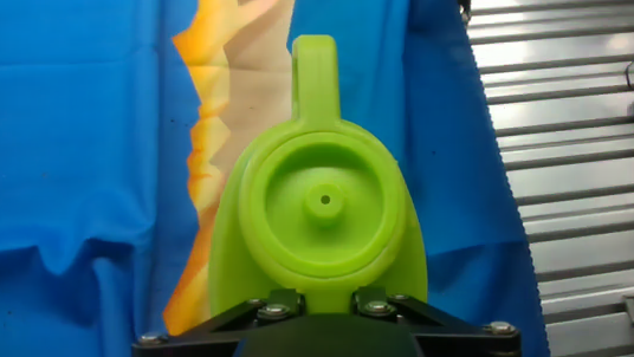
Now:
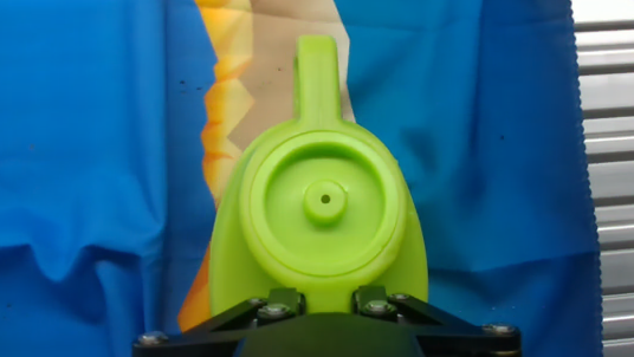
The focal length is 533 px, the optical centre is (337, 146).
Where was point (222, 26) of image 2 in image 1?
[205, 78]
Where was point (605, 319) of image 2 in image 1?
[542, 301]
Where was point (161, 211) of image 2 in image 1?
[152, 212]
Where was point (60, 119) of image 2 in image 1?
[70, 153]
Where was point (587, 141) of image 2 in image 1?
[503, 153]
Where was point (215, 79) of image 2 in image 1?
[199, 117]
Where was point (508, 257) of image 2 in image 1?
[449, 246]
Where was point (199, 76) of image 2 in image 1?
[186, 115]
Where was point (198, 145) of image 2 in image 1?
[184, 169]
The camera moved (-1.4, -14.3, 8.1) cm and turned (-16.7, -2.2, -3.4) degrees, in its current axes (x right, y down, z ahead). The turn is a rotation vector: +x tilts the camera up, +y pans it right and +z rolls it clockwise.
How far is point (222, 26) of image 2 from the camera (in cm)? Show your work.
In image 1: (205, 78)
Lens distortion: small
Without the rotation = (205, 78) rotated by (16.7, 2.2, 3.4) degrees = (226, -98)
Shift in y = -98 - 26 = -124 px
Pixels from centre = -98 - 146 = -244 px
Depth = (focal length · move down - pixels from centre · move ahead) / shift = (533 · (-14.3) - (-244) · 8.1) / (-124) = (-7621.9 - (-1976.4)) / (-124) = -5645.5 / (-124) = 45.5 cm
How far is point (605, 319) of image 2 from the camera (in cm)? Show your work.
In image 1: (542, 301)
Lens distortion: small
Without the rotation = (542, 301) rotated by (16.7, 2.2, 3.4) degrees = (552, 155)
Shift in y = 155 - 319 = -164 px
Pixels from centre = 155 - 146 = 9 px
Depth = (focal length · move down - pixels from centre · move ahead) / shift = (533 · (-14.3) - 9 · 8.1) / (-164) = (-7621.9 - 72.9) / (-164) = -7694.8 / (-164) = 46.9 cm
